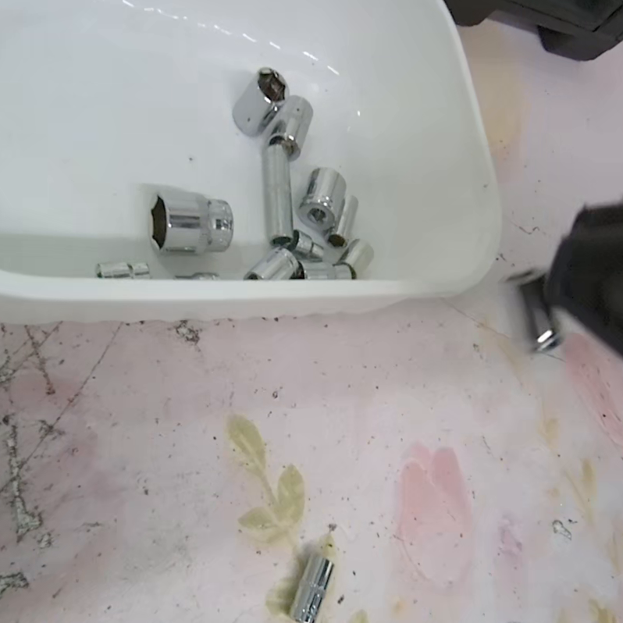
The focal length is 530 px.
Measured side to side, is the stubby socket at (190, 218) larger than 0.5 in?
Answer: Yes.
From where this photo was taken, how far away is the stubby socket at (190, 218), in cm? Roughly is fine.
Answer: 21 cm.
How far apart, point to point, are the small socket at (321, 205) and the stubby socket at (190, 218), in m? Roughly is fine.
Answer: 0.07 m.
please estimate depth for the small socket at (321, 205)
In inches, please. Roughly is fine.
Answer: 10 in.
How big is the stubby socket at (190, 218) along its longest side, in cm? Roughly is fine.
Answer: 3 cm.
